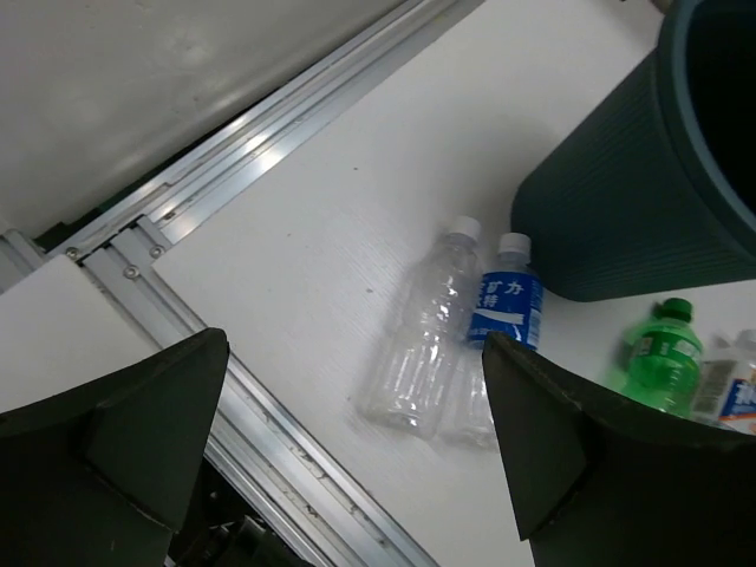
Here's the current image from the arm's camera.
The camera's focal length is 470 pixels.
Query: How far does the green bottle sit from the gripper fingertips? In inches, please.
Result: Approximately 16.7 inches.
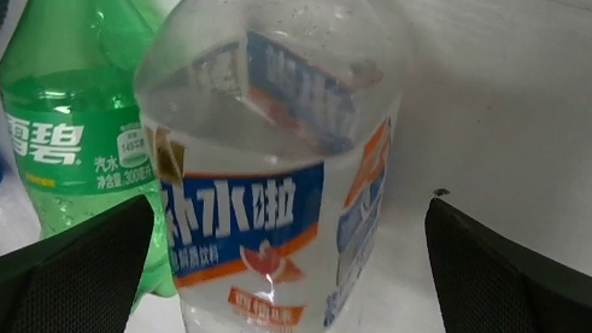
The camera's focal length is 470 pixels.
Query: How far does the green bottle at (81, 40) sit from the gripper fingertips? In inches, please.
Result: Approximately 3.5 inches.
